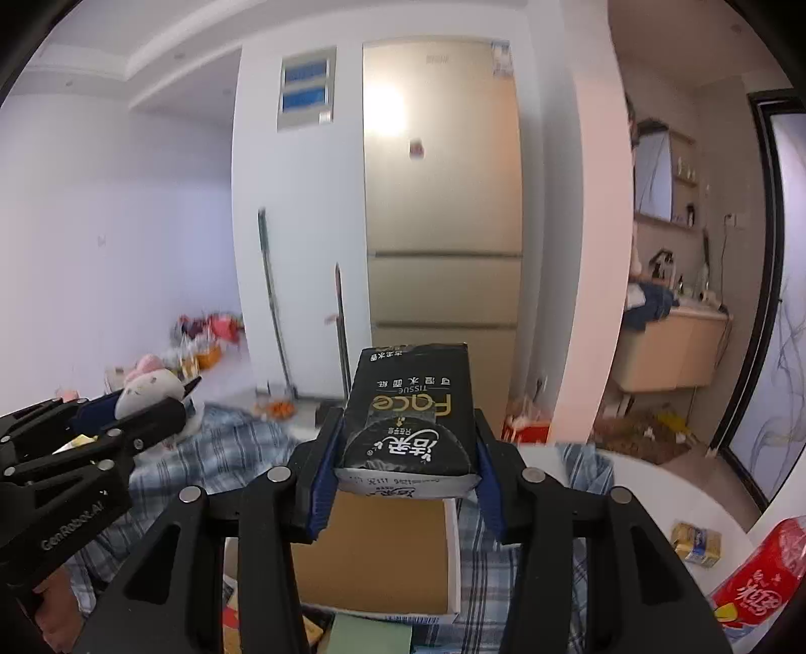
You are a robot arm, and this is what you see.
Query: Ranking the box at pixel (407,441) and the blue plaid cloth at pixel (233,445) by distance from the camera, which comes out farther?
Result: the blue plaid cloth
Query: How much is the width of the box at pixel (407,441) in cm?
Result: 4.5 centimetres
